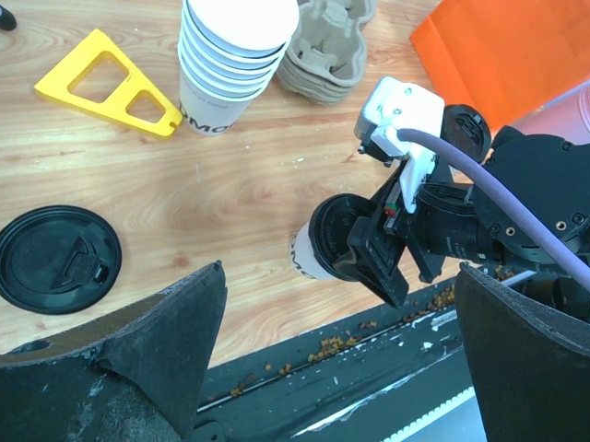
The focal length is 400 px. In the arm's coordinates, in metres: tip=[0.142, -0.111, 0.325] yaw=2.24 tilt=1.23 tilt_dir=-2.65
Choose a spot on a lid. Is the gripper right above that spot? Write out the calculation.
Lid: pixel (55, 253)
Going straight down, the gripper lands at: (205, 318)
Error right in the image: about -0.135 m
Error up in the image: about 0.045 m
Image right, in the arm's axes = (cos(yaw), sin(yaw)) = (cos(2.24), sin(2.24)) = (-0.620, 0.784)
Image up, in the arm's axes = (-sin(yaw), cos(yaw)) = (-0.784, -0.620)
Move = error right * image right + error up * image up = -0.135 * (-0.620, 0.784) + 0.045 * (-0.784, -0.620) = (0.048, -0.134) m
Goal = tip + move = (0.142, -0.111) + (0.048, -0.134) = (0.190, -0.245) m
Length of the move = sqrt(0.048^2 + (-0.134)^2) = 0.142 m
Lined up (within 0.02 m)? 0.142 >= 0.02, so no
